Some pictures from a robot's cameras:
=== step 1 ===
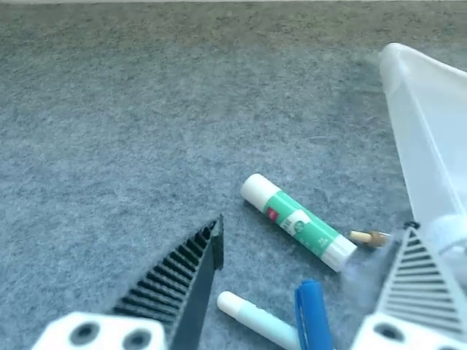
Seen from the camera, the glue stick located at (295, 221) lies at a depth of 0.21 meters.
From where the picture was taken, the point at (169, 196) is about 0.24 meters away.
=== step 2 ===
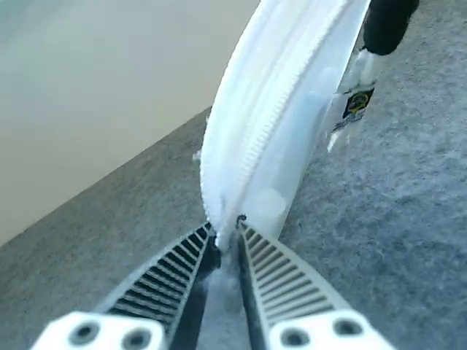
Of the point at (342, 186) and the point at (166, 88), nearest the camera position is the point at (342, 186).
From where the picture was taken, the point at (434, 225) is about 0.22 meters away.
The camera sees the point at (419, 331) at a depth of 0.18 meters.
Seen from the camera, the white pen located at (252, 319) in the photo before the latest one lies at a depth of 0.18 meters.
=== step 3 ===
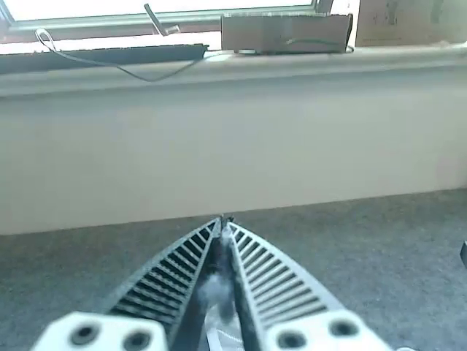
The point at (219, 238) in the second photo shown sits 0.12 meters from the camera.
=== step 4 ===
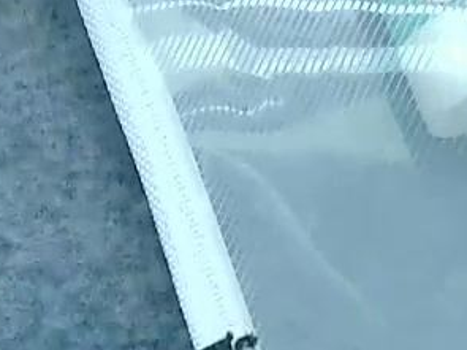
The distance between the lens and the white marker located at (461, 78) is 0.18 meters.
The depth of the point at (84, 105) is 0.20 meters.
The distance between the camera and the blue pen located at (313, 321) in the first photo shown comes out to 0.17 meters.
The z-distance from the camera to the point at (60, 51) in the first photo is 0.37 meters.
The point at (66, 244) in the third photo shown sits 0.53 meters from the camera.
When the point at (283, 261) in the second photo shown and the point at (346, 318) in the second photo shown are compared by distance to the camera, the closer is the point at (346, 318) in the second photo shown.
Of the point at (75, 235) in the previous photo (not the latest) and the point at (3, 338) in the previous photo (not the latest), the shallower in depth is the point at (3, 338) in the previous photo (not the latest).
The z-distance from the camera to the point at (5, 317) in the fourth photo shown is 0.17 meters.
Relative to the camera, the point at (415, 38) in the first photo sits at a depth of 0.35 meters.
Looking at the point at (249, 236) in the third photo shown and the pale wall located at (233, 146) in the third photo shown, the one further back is the pale wall located at (233, 146) in the third photo shown.
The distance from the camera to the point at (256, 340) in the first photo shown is 0.18 meters.
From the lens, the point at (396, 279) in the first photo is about 0.09 meters away.
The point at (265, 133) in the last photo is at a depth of 0.18 meters.
